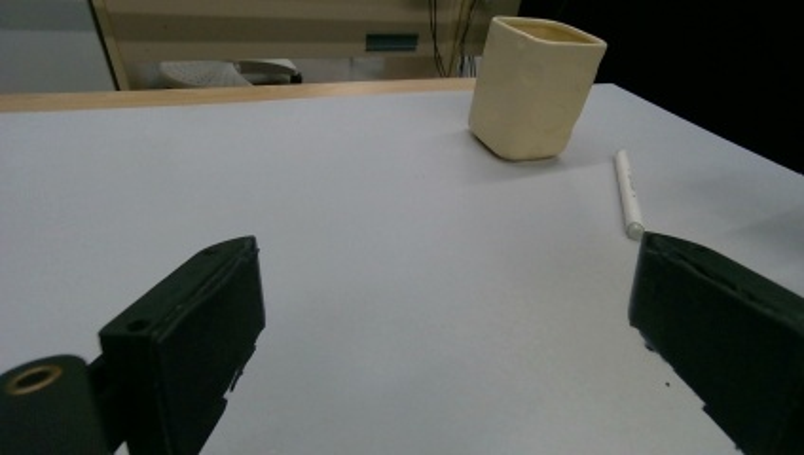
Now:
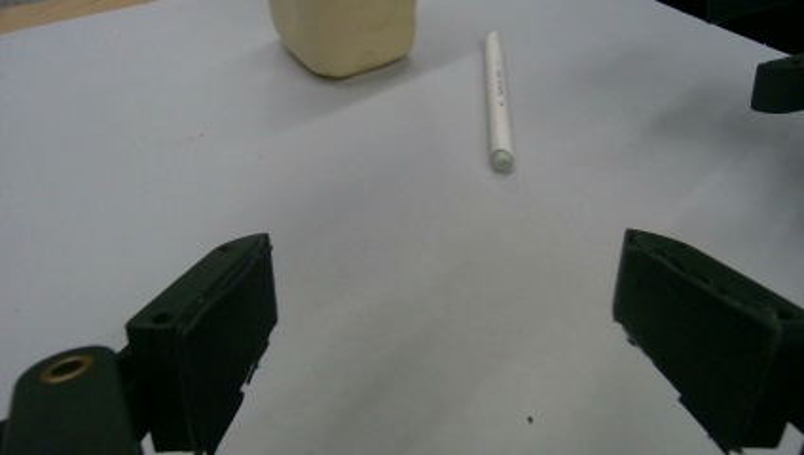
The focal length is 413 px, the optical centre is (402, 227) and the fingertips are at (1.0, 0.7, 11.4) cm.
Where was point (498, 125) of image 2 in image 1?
[632, 209]
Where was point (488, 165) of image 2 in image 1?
[623, 233]
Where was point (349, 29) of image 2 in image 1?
[532, 128]
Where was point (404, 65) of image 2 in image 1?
[555, 161]
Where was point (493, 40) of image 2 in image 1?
[623, 156]
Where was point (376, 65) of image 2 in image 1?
[538, 157]
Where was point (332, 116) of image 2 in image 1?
[508, 182]
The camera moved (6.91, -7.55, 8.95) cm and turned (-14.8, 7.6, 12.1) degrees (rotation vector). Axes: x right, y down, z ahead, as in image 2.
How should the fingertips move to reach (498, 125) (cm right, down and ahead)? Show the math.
In image 1: (632, 209)
Lens distortion: small
With the camera's turn undone = (632, 209) rotated by (14.8, -7.6, -12.1) degrees = (556, 61)
Shift in y = 61 - 125 = -64 px
Pixels from centre = 61 - 227 = -166 px
Depth = (focal length * move down - pixels from centre * move ahead) / shift = (413 * (-7.55) - (-166) * 8.95) / (-64) = (-3118.15 - (-1485.7)) / (-64) = -1632.45 / (-64) = 25.5 cm
Right of the camera = (x - centre x) * depth / focal length = (498 - 402) * 25.5 / 413 = 5.9 cm
Down from the camera = (y - centre y) * depth / focal length = (125 - 227) * 25.5 / 413 = -6.3 cm
Offset = (right, down, depth) - fingertips = (5.9, -6.3, 25.5) - (1.0, 0.7, 11.4) = (4.9, -7.0, 14.1) cm
Would closing now pinch that exact spot? no
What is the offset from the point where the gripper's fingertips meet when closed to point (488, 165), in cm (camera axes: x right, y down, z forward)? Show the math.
In image 1: (623, 233)
Lens distortion: small
With the camera's turn undone = (623, 233) rotated by (14.8, -7.6, -12.1) degrees = (550, 87)
Shift in y = 87 - 165 = -78 px
Pixels from centre = 87 - 227 = -140 px
Depth = (focal length * move down - pixels from centre * move ahead) / shift = (413 * (-7.55) - (-140) * 8.95) / (-78) = (-3118.15 - (-1253)) / (-78) = -1865.15 / (-78) = 23.9 cm
Right of the camera = (x - centre x) * depth / focal length = (488 - 402) * 23.9 / 413 = 5.0 cm
Down from the camera = (y - centre y) * depth / focal length = (165 - 227) * 23.9 / 413 = -3.6 cm
Offset = (right, down, depth) - fingertips = (5.0, -3.6, 23.9) - (1.0, 0.7, 11.4) = (4.0, -4.3, 12.5) cm
Would closing now pinch that exact spot? no
